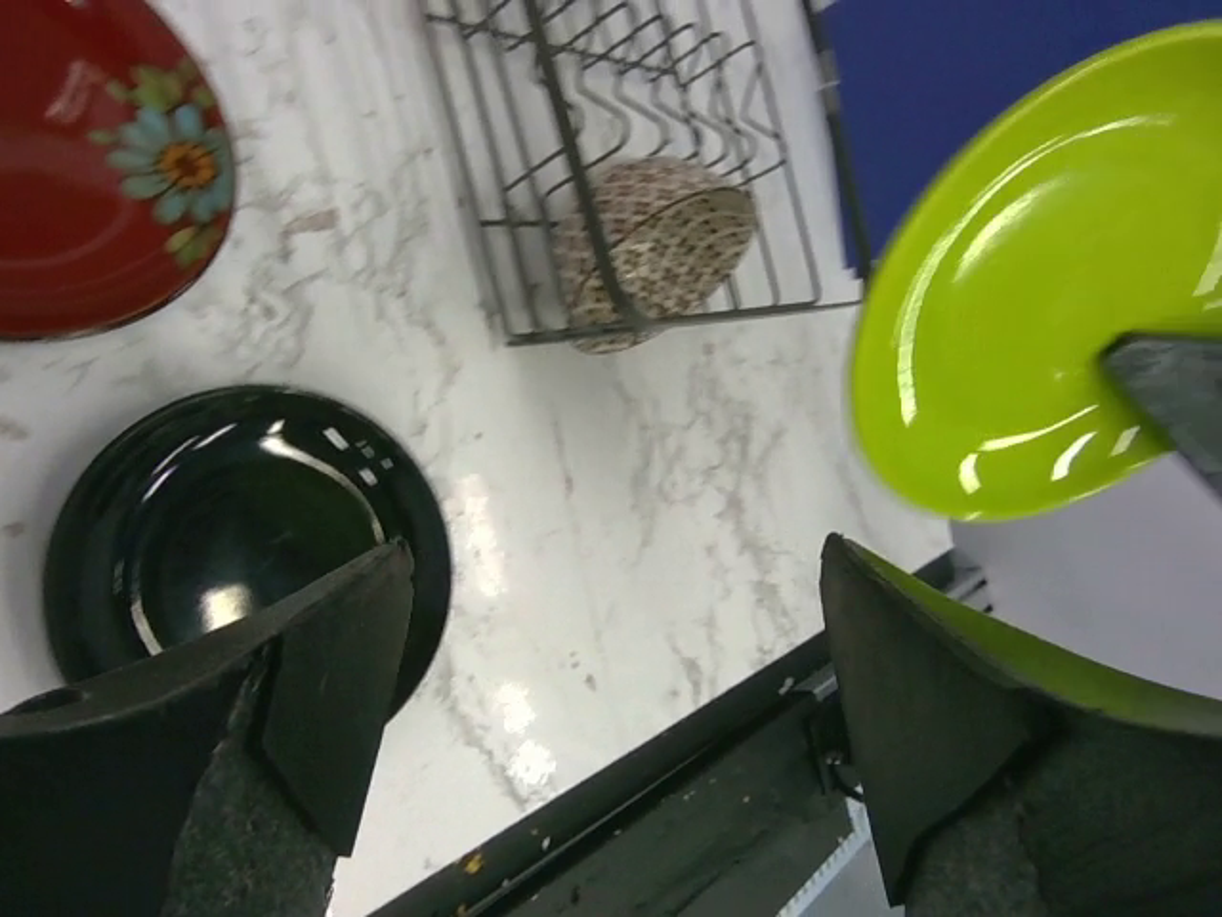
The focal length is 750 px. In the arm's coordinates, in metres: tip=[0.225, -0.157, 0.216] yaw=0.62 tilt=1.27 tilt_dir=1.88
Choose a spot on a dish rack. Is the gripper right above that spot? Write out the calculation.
Dish rack: at (558, 90)
Where the gripper would land: (251, 608)
Offset right in the picture ≈ 0.058 m
Offset up in the picture ≈ 0.209 m
Picture right, in the arm's axes = (cos(yaw), sin(yaw)) = (cos(0.62), sin(0.62)) = (0.814, 0.581)
Picture up, in the arm's axes = (-sin(yaw), cos(yaw)) = (-0.581, 0.814)
Move = offset right * picture right + offset up * picture up = 0.058 * (0.814, 0.581) + 0.209 * (-0.581, 0.814) = (-0.074, 0.204) m
New position = tip + move = (0.225, -0.157) + (-0.074, 0.204) = (0.151, 0.047) m
Length of the move = sqrt((-0.074)^2 + 0.204^2) = 0.217 m
Lined up (within 0.02 m)? 0.217 >= 0.02, so no
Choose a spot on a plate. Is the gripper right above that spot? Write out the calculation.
Plate: at (1066, 234)
Where the gripper would land: (251, 608)
Offset right in the picture ≈ 0.119 m
Offset up in the picture ≈ 0.096 m
Picture right, in the arm's axes = (cos(yaw), sin(yaw)) = (cos(0.62), sin(0.62)) = (0.814, 0.581)
Picture up, in the arm's axes = (-sin(yaw), cos(yaw)) = (-0.581, 0.814)
Move = offset right * picture right + offset up * picture up = 0.119 * (0.814, 0.581) + 0.096 * (-0.581, 0.814) = (0.041, 0.147) m
New position = tip + move = (0.225, -0.157) + (0.041, 0.147) = (0.266, -0.010) m
Length of the move = sqrt(0.041^2 + 0.147^2) = 0.153 m
Lined up (within 0.02 m)? 0.153 >= 0.02, so no
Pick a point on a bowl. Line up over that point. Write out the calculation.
Bowl: at (680, 224)
Where the gripper would land: (251, 608)
Offset right in the picture ≈ 0.147 m
Offset up in the picture ≈ 0.190 m
Picture right, in the arm's axes = (cos(yaw), sin(yaw)) = (cos(0.62), sin(0.62)) = (0.814, 0.581)
Picture up, in the arm's axes = (-sin(yaw), cos(yaw)) = (-0.581, 0.814)
Move = offset right * picture right + offset up * picture up = 0.147 * (0.814, 0.581) + 0.190 * (-0.581, 0.814) = (0.009, 0.240) m
New position = tip + move = (0.225, -0.157) + (0.009, 0.240) = (0.234, 0.083) m
Length of the move = sqrt(0.009^2 + 0.240^2) = 0.240 m
Lined up to begin with (within 0.02 m)? 0.240 >= 0.02, so no
